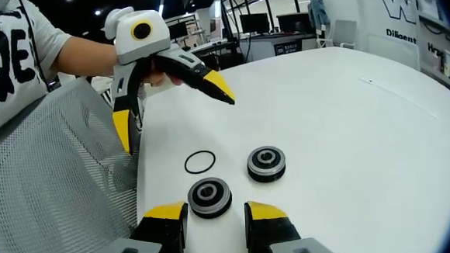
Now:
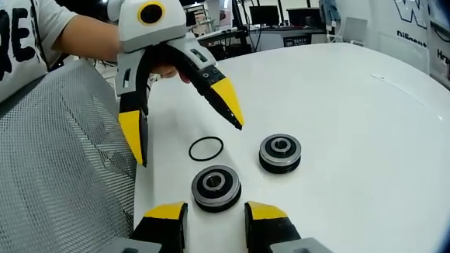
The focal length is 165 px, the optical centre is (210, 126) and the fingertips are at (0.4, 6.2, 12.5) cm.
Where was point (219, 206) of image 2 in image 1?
[212, 212]
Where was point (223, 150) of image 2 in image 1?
[215, 163]
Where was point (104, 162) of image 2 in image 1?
[106, 176]
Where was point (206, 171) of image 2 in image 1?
[200, 182]
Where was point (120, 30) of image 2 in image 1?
[116, 46]
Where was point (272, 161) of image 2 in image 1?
[259, 171]
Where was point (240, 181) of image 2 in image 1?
[230, 191]
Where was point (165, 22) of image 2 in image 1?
[154, 37]
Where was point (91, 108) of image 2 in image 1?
[91, 125]
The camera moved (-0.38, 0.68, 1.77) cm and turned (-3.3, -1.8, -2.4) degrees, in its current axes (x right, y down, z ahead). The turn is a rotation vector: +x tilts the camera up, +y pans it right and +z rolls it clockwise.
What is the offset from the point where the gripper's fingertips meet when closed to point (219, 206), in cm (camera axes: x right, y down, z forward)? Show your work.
In image 1: (212, 212)
Lens distortion: small
With the camera's turn undone = (212, 212) rotated by (3.3, 1.8, 2.4) degrees = (214, 200)
Shift in y = 200 - 206 = -6 px, too small to triangulate
Depth: about 12.1 cm
Right of the camera: about 0.7 cm
Down from the camera: about 6.4 cm
Offset = (right, down, depth) - fingertips = (0.7, 6.4, 12.1) - (0.4, 6.2, 12.5) = (0.3, 0.2, -0.4) cm
Would closing now pinch that exact spot? yes
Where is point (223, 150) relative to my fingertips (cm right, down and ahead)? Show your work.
In image 1: (215, 163)
Lens distortion: small
With the camera's turn undone = (215, 163) rotated by (3.3, 1.8, 2.4) degrees = (219, 153)
Shift in x = 219 - 223 = -4 px, too small to triangulate
Depth: about 19.5 cm
Right of the camera: about 1.6 cm
Down from the camera: about 3.0 cm
Offset = (right, down, depth) - fingertips = (1.6, 3.0, 19.5) - (0.4, 6.2, 12.5) = (1.2, -3.2, 7.0) cm
Would closing now pinch that exact spot? no
